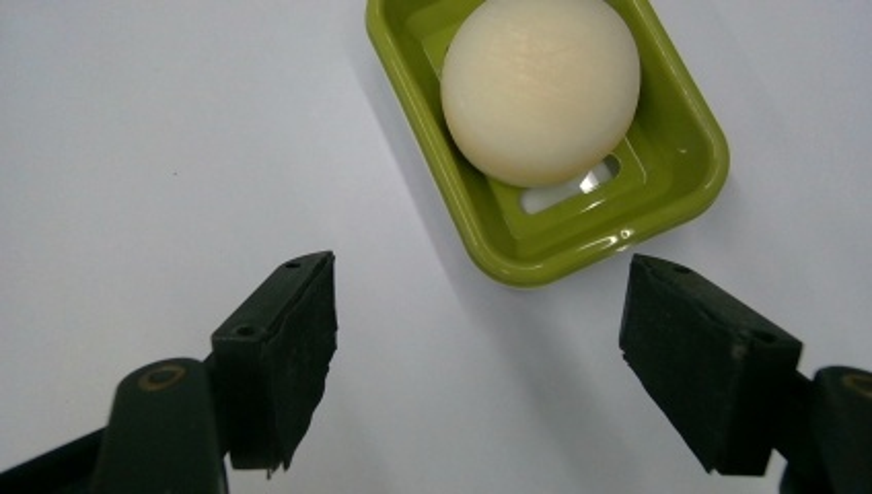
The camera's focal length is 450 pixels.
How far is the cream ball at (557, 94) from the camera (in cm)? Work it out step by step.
Actual size ~ 6.4 cm
Edge pixels: (441, 94), (638, 94)
Apparent size = 638 - 441 = 197 px
Depth = focal length * actual size / apparent size = 450 * 6.4 / 197 = 14.6 cm
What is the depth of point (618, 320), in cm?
17.5
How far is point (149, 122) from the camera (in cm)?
20.4
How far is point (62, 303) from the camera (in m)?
0.198
